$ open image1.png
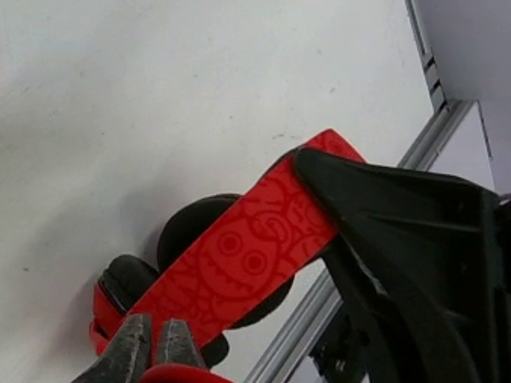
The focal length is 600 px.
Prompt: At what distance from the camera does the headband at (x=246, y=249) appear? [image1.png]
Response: Close to 9.4 inches.

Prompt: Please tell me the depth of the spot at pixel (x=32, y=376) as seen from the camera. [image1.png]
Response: The depth is 13.5 inches.

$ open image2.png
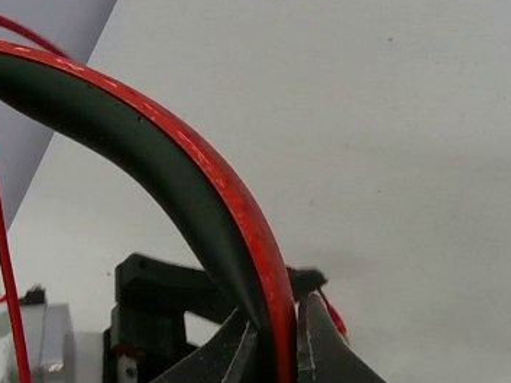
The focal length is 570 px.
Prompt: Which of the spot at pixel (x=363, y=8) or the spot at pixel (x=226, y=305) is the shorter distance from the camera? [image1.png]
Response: The nearer one is the spot at pixel (x=226, y=305).

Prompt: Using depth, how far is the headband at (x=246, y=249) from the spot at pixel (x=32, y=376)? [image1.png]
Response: It comes to 7.5 inches.

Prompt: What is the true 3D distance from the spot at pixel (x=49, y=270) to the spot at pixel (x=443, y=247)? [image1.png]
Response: Somewhere around 8.9 inches.

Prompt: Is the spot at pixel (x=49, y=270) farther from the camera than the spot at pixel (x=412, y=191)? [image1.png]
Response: yes

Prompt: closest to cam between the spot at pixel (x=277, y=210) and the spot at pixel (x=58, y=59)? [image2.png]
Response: The spot at pixel (x=58, y=59) is the nearer one.

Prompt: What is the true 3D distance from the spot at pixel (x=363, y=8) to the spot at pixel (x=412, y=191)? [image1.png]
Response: I'd say 14.1 inches.

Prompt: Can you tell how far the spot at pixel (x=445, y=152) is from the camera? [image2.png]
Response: Around 19.0 inches.

